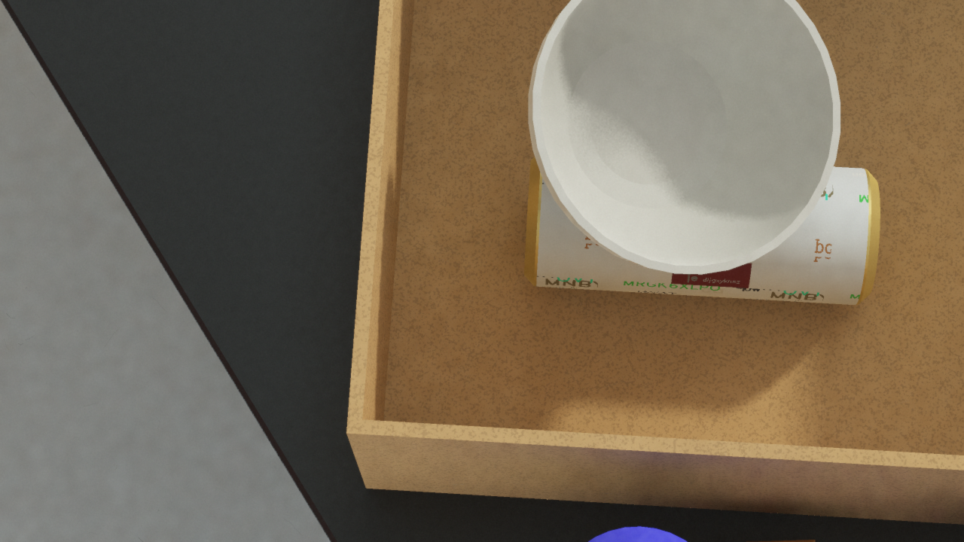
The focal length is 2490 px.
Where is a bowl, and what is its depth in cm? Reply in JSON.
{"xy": [684, 126], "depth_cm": 94.5}
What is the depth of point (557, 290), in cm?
99.1
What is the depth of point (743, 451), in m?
0.86
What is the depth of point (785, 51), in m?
0.93
